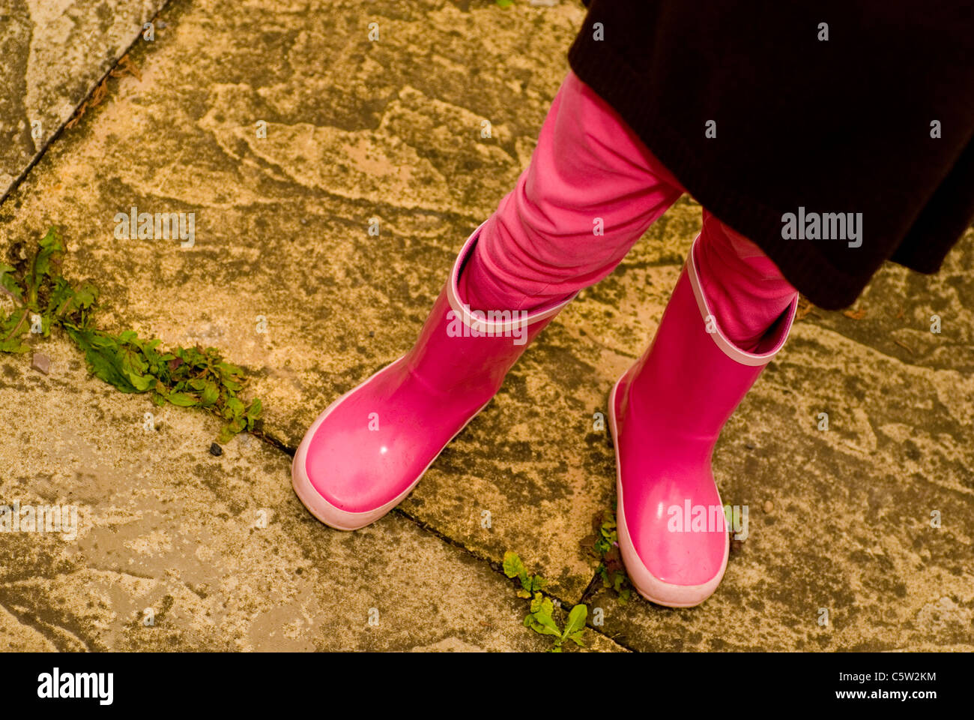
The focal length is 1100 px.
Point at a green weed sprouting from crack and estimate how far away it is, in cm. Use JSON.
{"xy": [545, 607], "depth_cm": 67.9}
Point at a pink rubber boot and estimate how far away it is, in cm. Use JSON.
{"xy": [679, 445], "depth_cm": 68.3}
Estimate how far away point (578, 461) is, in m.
0.732
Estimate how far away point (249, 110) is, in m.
0.800
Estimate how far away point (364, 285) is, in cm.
76.0
